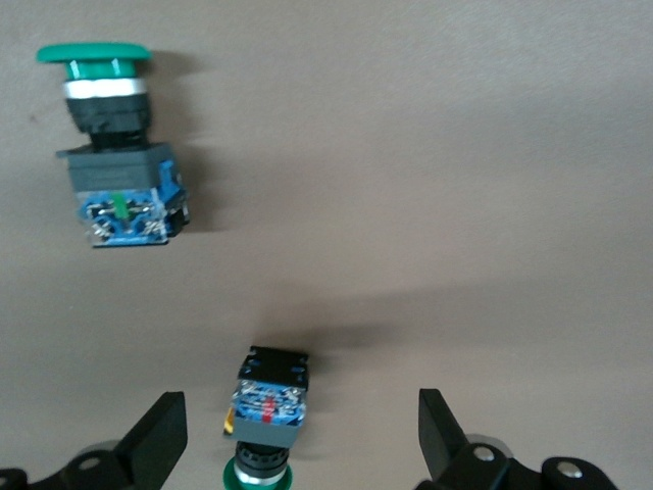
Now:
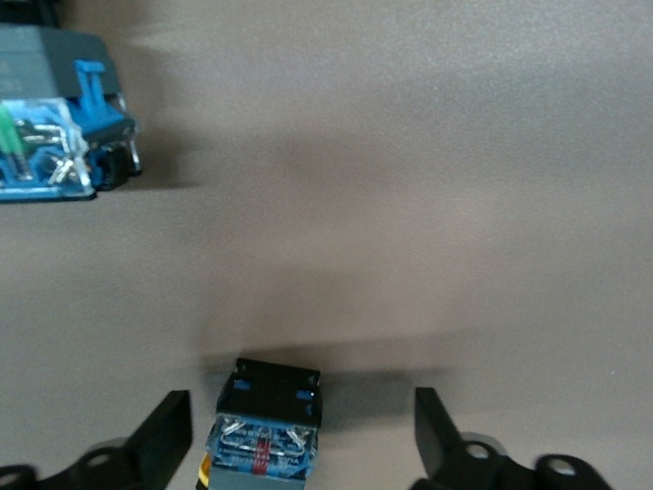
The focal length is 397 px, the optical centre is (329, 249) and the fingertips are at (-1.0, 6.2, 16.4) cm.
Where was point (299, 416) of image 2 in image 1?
[293, 382]
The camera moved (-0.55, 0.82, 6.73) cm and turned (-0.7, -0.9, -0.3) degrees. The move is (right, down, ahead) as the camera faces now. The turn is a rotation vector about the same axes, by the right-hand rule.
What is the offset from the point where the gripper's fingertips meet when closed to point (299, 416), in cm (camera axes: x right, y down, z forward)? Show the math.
Match in image 1: (293, 382)
Lens distortion: small
Without the rotation = (293, 382) rotated by (0.7, 0.9, 0.3) degrees = (299, 376)
Shift in y = 376 − 416 = -40 px
Pixels from centre = 376 − 249 = 127 px
Depth = (focal length × move down − pixels from centre × move ahead) ÷ shift = (397 × 0.82 − 127 × 6.73) ÷ (-40) = (325.54 − 854.71) ÷ (-40) = -529.17 ÷ (-40) = 13.2 cm
Right of the camera = (x − centre x) × depth ÷ focal length = (299 − 329) × 13.2 ÷ 397 = -1.0 cm
Down from the camera = (y − centre y) × depth ÷ focal length = (416 − 249) × 13.2 ÷ 397 = 5.6 cm
Offset = (right, down, depth) − fingertips = (-1.0, 5.6, 13.2) − (-1.0, 6.2, 16.4) = (0.0, -0.6, -3.2) cm
Between the fingers? maybe
